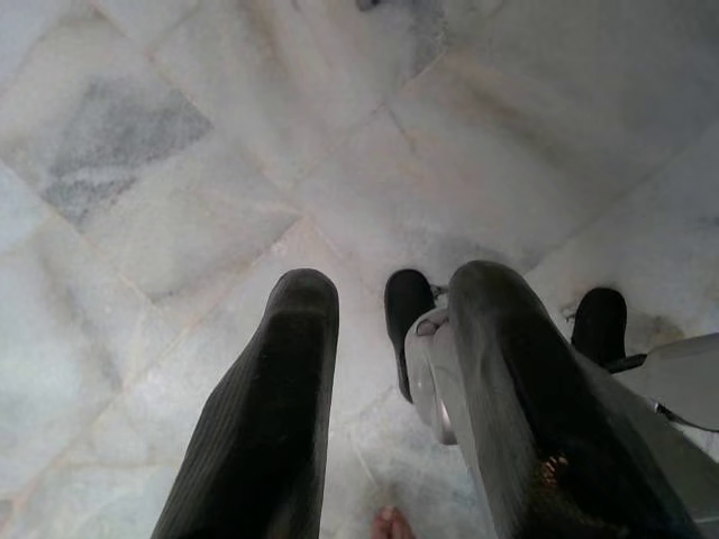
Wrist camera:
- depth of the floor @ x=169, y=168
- 24.9 inches
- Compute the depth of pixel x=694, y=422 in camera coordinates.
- 15.8 inches
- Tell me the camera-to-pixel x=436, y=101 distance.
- 24.8 inches
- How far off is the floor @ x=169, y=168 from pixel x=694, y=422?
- 26.3 inches
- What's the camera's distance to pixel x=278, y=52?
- 24.6 inches
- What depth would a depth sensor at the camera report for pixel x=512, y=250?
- 25.3 inches
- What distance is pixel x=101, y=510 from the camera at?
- 25.8 inches
